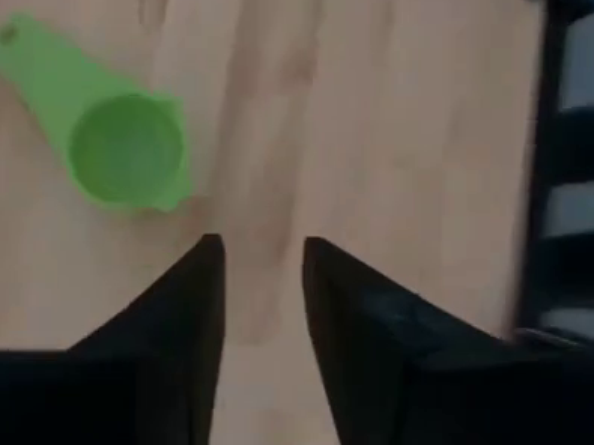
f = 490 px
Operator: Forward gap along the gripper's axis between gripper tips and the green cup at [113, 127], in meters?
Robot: About 0.150 m.
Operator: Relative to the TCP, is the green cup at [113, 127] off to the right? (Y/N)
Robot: N.
